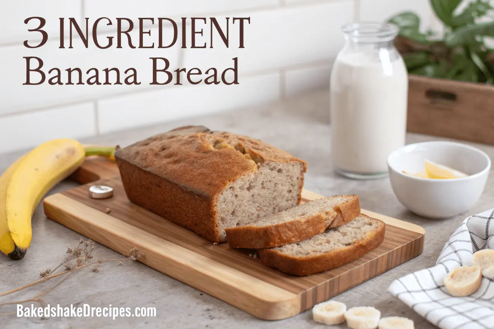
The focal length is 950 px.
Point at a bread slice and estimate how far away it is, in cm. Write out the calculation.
Location: (294, 223)
Edge pixels: (229, 242), (359, 205)
Apparent size = sqrt((359 - 229)^2 + (242 - 205)^2) = 135 px
Physical size ≈ 11.7 cm
Distance = focal length * physical size / apparent size = 950 * 11.7 / 135 = 82.3 cm
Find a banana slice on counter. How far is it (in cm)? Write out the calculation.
Location: (463, 281)
Edge pixels: (446, 288), (481, 274)
Apparent size = sqrt((481 - 446)^2 + (288 - 274)^2) = 38 px
Physical size ≈ 3.1 cm
Distance = focal length * physical size / apparent size = 950 * 3.1 / 38 = 77.5 cm
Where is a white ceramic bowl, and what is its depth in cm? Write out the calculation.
Location: (434, 188)
Edge pixels: (390, 179), (486, 177)
Apparent size = sqrt((486 - 390)^2 + (179 - 177)^2) = 96 px
Physical size ≈ 9.3 cm
Distance = focal length * physical size / apparent size = 950 * 9.3 / 96 = 92.0 cm
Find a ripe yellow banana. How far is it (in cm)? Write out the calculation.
Location: (38, 183)
Edge pixels: (10, 235), (66, 139)
Apparent size = sqrt((66 - 10)^2 + (235 - 139)^2) = 111 px
Physical size ≈ 11.0 cm
Distance = focal length * physical size / apparent size = 950 * 11.0 / 111 = 94.1 cm
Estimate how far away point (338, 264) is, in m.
0.794
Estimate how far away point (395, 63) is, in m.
0.997
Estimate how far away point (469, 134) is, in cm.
112.5
